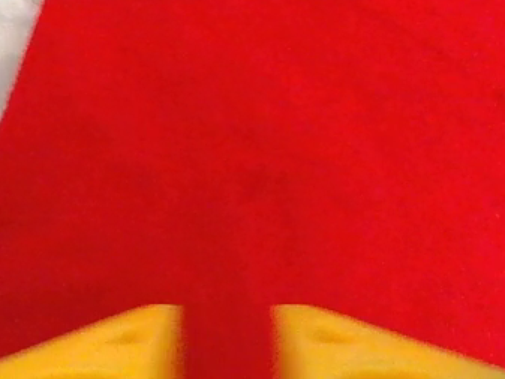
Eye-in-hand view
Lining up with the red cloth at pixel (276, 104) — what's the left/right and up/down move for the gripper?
1.0 cm right; 2.3 cm up
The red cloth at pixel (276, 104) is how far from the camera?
Approx. 11.6 cm
